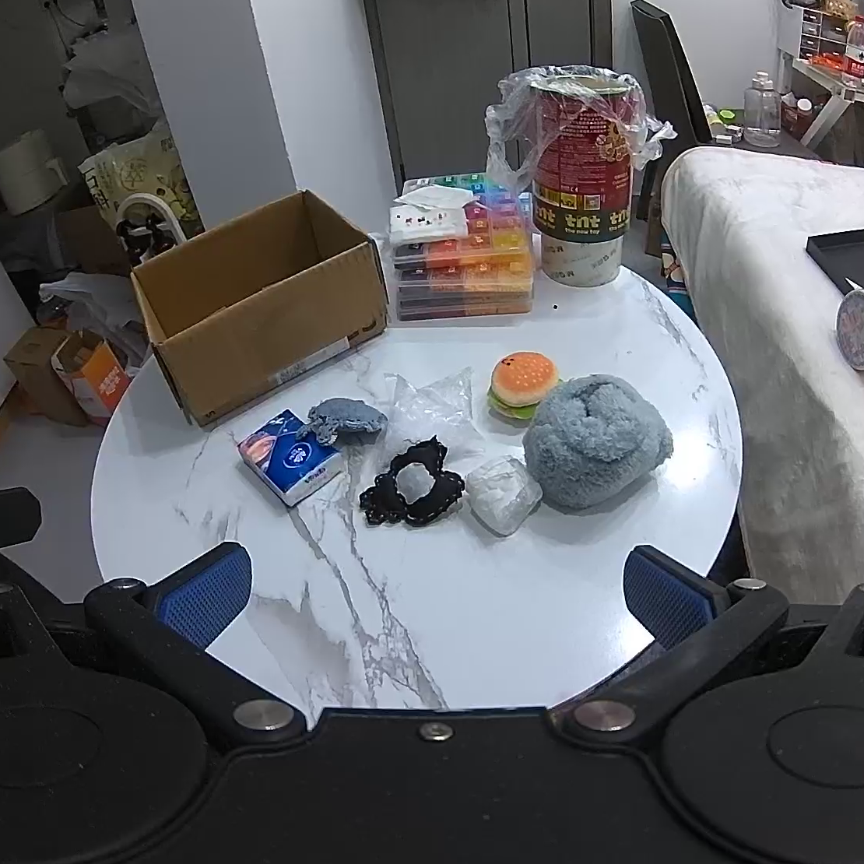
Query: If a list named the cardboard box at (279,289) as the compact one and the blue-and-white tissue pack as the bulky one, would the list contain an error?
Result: yes
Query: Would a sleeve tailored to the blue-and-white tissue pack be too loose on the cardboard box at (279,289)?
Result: no
